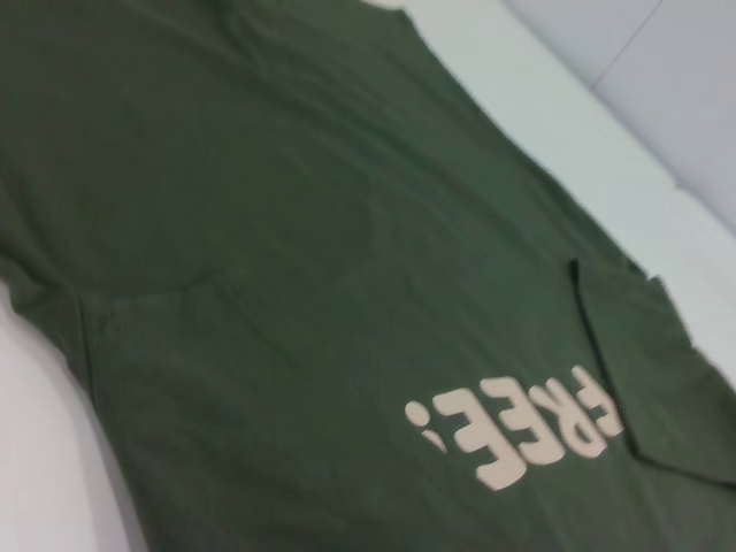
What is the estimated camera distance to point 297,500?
266mm

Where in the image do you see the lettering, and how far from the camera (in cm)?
(543, 439), 37.5 cm

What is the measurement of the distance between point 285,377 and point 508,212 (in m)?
0.302

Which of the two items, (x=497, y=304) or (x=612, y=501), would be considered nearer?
(x=612, y=501)

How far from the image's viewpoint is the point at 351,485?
0.935 ft

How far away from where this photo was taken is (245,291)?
1.098 ft

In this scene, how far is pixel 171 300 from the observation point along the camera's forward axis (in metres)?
0.305

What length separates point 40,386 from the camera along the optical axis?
25.0cm

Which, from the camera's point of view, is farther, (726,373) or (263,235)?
(726,373)

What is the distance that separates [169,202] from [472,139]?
1.120 feet

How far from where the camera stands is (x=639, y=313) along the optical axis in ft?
1.729

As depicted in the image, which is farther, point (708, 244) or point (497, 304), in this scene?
point (708, 244)

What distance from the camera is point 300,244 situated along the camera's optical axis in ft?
1.264

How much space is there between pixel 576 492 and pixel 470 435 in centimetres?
6.5

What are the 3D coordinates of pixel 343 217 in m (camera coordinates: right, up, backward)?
(-0.011, 0.038, -0.427)

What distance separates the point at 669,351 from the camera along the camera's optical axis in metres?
0.514

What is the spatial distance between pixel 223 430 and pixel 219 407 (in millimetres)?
11

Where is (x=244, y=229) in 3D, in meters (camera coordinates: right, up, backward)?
(-0.061, 0.027, -0.369)
